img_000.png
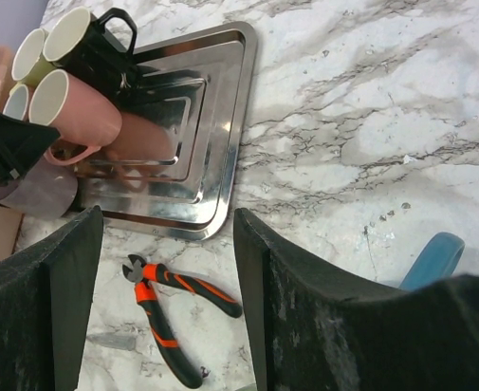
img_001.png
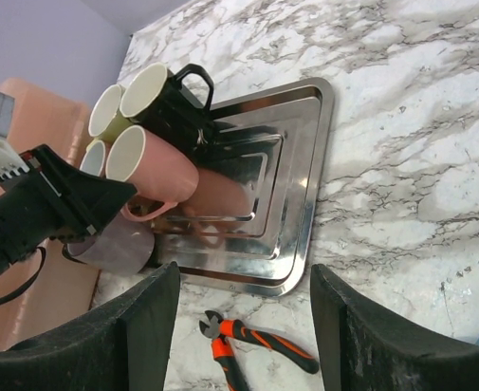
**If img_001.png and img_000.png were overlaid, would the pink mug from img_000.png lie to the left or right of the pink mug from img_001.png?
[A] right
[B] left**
B

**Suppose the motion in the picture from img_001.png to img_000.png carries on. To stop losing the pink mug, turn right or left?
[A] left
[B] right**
A

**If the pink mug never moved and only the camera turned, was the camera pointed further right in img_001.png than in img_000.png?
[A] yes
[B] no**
B

